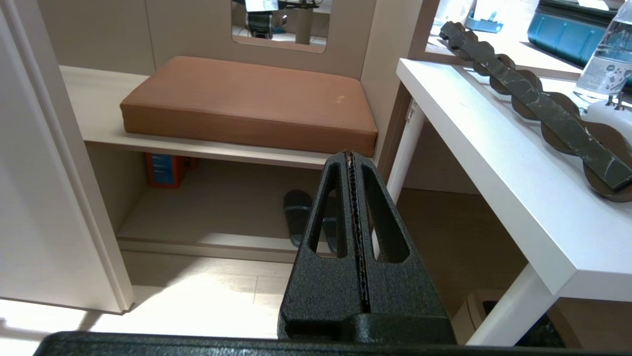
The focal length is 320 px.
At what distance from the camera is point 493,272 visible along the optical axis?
3.679 ft

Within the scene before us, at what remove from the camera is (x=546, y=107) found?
0.40 meters

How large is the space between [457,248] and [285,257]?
65.0cm

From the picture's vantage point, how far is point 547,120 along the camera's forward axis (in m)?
0.39

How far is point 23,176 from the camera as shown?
603 mm

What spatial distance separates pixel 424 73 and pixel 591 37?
0.45 metres

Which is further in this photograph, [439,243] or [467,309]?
[439,243]

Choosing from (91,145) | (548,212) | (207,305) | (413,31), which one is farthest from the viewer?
(207,305)

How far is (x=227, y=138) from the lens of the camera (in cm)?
84.5

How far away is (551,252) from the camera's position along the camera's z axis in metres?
0.25

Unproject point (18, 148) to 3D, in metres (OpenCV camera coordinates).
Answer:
(-0.539, -0.059, 0.569)

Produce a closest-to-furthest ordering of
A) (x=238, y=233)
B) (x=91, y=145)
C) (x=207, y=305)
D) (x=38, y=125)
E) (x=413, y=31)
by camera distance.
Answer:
(x=38, y=125) → (x=413, y=31) → (x=91, y=145) → (x=207, y=305) → (x=238, y=233)

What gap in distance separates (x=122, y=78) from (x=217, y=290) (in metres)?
0.79

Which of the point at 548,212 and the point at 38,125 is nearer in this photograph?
the point at 548,212

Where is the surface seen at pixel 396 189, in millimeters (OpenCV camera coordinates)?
(198, 22, 786)

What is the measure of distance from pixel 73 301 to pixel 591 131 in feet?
3.70

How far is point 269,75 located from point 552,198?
919 millimetres

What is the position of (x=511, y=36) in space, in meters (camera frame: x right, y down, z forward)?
(0.645, -0.477, 1.035)

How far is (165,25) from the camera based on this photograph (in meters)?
1.05

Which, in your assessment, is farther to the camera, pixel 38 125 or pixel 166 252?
pixel 166 252

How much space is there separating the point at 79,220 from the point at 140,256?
0.39 metres

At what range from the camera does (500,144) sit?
1.267 feet

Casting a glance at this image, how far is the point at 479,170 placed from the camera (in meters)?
0.36
